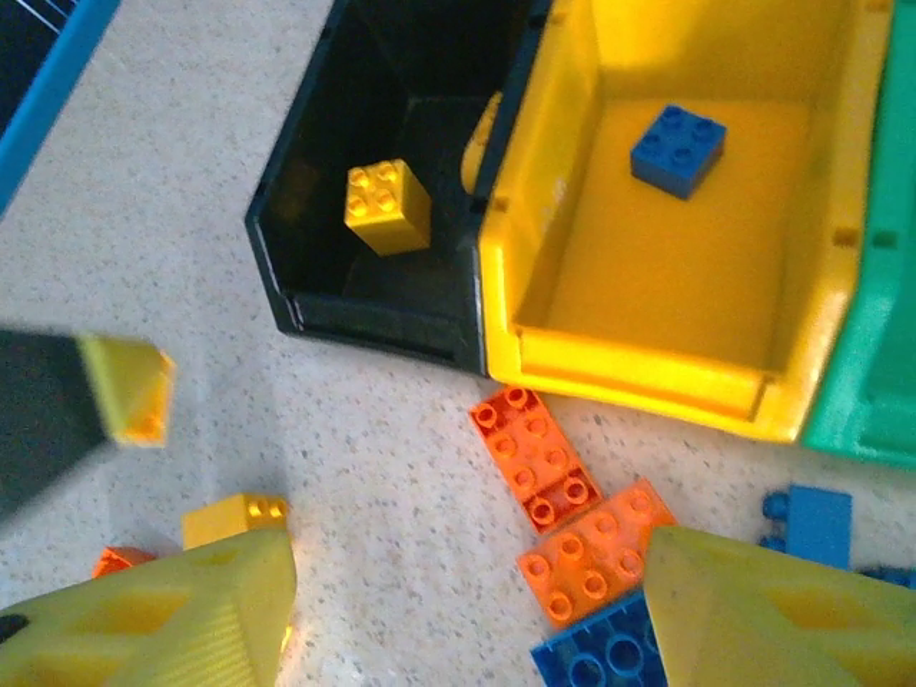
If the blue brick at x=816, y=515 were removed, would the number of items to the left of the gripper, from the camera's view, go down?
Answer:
no
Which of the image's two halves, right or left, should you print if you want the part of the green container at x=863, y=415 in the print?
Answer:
right
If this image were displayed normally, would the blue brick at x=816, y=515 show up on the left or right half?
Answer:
right
